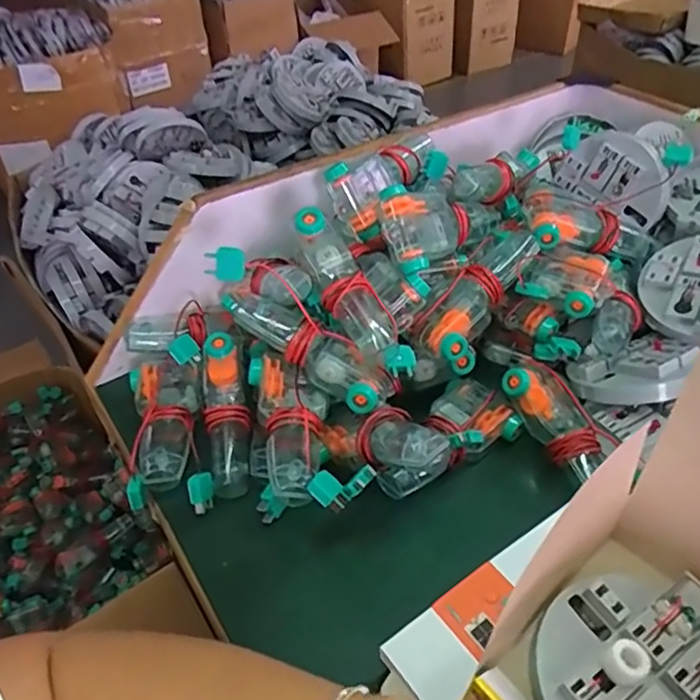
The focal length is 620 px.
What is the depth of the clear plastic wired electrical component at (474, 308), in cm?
48.2
